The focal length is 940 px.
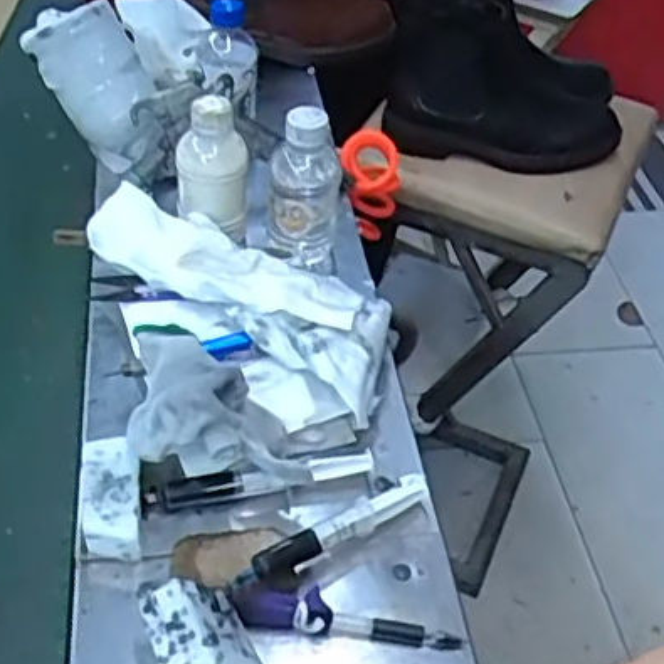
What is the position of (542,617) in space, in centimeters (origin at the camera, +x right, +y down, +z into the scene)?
(32.0, 43.6, 147.9)

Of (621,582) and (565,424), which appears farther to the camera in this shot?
(565,424)

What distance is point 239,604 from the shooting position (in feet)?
1.796

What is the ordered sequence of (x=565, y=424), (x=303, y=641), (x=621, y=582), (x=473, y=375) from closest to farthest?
(x=303, y=641), (x=473, y=375), (x=621, y=582), (x=565, y=424)

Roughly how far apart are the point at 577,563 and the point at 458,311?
1.524 ft

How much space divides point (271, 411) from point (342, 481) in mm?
67

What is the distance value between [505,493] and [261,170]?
0.935 m

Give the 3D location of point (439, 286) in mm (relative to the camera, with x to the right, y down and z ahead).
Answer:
(166, -71, 1457)

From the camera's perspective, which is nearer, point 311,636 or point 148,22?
point 311,636

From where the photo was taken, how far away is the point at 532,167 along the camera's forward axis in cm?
101.8

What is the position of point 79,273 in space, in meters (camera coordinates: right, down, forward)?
(-0.214, -0.050, 0.785)

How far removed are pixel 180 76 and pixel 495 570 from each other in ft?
3.083

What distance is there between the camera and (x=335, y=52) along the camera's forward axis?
3.503 ft

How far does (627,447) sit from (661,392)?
182mm

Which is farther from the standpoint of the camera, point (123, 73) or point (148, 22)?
point (148, 22)

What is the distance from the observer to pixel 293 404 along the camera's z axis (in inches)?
25.55

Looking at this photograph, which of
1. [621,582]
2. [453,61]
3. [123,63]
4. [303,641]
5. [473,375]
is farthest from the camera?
[621,582]

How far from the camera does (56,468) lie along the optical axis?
26.58 inches

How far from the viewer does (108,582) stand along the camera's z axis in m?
0.578

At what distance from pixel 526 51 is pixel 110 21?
1.475ft

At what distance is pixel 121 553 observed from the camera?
57.5 centimetres

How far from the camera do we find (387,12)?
1103 mm

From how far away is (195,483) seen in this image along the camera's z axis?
0.613 m
